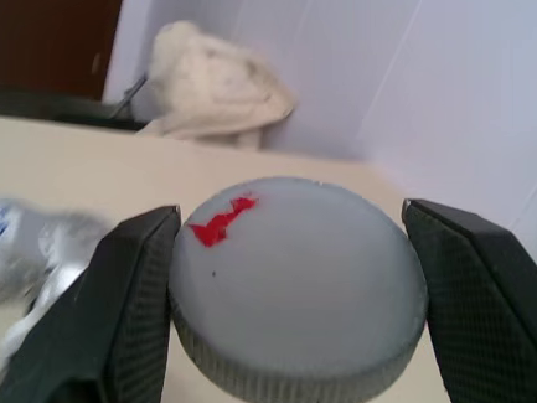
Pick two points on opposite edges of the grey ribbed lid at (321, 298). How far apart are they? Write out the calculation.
Real span ≈ 4.5 cm
Opposite edges: (170, 276), (425, 314)
Span in the image = √((425 - 170)² + (314 - 276)²) = 258 px
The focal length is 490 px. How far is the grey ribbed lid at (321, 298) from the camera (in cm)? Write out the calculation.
Distance from the camera = focal length · real span / span in the image = 490 · 4.5 / 258 = 8.5 cm
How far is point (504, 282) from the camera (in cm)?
6.7
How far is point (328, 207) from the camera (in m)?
0.103
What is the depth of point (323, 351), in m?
0.077
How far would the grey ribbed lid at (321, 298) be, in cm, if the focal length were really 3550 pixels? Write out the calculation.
Distance from the camera = focal length · real span / span in the image = 3550 · 4.5 / 258 = 61.9 cm
